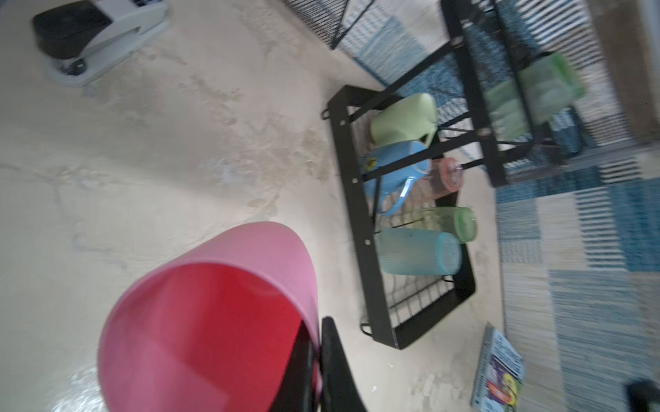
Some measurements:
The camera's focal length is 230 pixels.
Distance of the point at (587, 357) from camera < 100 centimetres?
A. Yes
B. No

A. Yes

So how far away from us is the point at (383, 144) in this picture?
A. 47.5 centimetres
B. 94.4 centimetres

A. 47.5 centimetres

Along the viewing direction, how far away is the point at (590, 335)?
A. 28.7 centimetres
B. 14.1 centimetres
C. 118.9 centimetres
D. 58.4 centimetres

D. 58.4 centimetres

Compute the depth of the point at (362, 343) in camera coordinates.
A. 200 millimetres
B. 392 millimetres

B. 392 millimetres

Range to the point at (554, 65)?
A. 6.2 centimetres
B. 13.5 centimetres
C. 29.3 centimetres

C. 29.3 centimetres

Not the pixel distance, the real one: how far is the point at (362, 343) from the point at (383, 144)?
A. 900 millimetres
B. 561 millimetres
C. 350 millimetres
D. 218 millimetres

C. 350 millimetres

